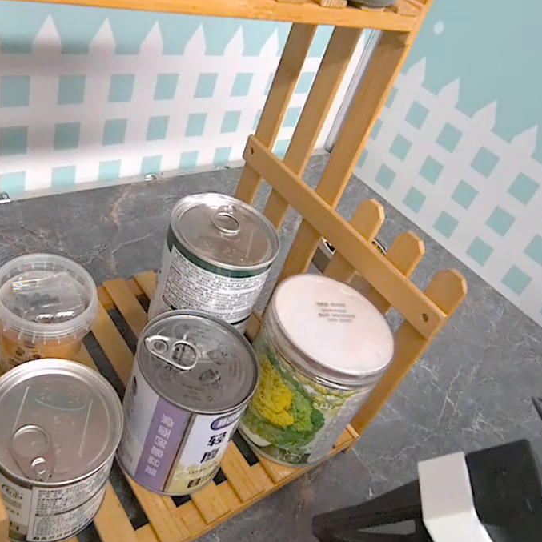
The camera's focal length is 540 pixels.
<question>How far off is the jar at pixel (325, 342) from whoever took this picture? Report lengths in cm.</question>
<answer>It's 33.2 centimetres away.</answer>
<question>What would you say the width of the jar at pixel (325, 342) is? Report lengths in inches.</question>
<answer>Something like 2.9 inches.</answer>
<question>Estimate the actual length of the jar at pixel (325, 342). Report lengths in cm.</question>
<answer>Somewhere around 12.5 centimetres.</answer>
